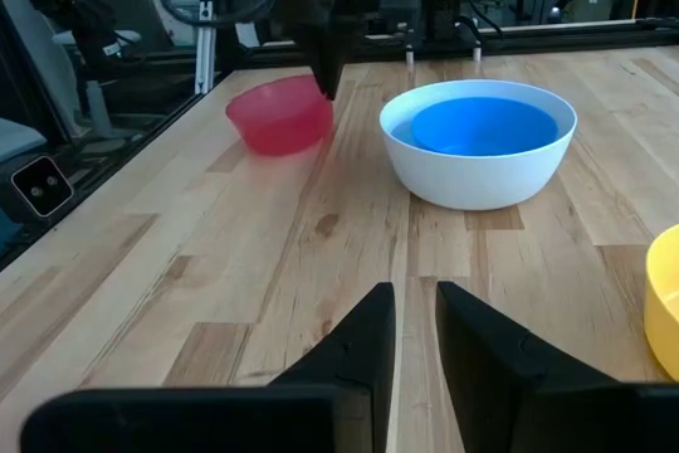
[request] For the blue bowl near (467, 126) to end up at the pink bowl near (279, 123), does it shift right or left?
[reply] Left.
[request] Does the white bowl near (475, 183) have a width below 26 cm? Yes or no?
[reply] Yes.
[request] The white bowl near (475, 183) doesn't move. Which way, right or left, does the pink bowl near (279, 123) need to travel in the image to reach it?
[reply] Right.
